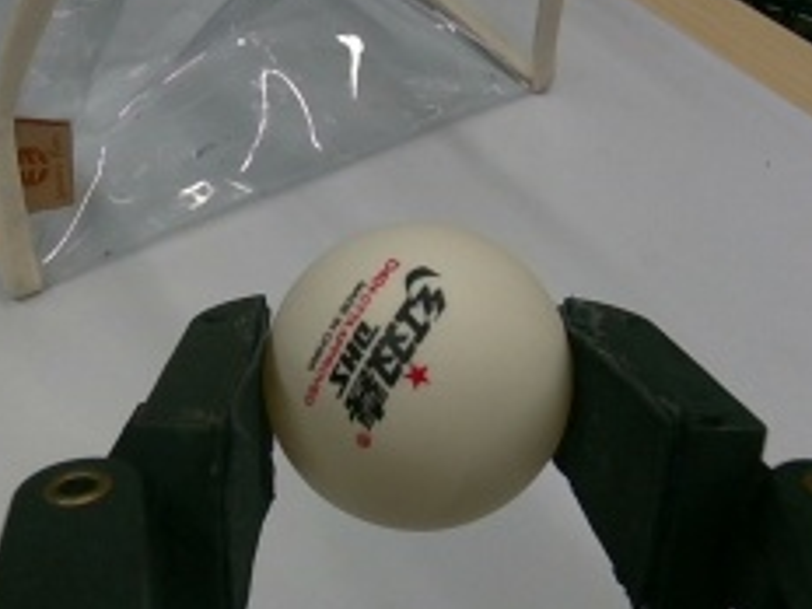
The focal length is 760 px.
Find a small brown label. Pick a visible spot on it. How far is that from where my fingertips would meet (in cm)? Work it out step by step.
Where the fingertips would meet: pixel (412, 358), depth ≈ 11.2 cm
Small brown label: pixel (40, 134), depth ≈ 24.0 cm
Forward = object depth - fingertip depth = 24.0 - 11.2 = 12.8 cm
Right of the fingertips ≈ -10.7 cm
Down from the fingertips ≈ -6.3 cm
Distance = √(forward² + right² + down²) = √(12.8² + (-10.7)² + (-6.3)²) = 17.8 cm
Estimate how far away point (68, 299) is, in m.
0.26
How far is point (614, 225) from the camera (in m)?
0.30
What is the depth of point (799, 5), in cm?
165.0
